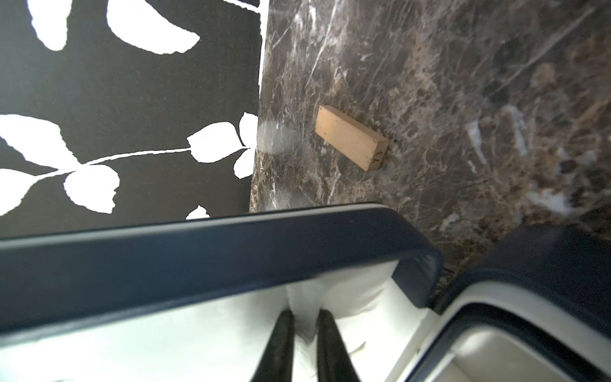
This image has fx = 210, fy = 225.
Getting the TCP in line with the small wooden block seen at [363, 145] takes 0.046 m to the right and 0.047 m up.
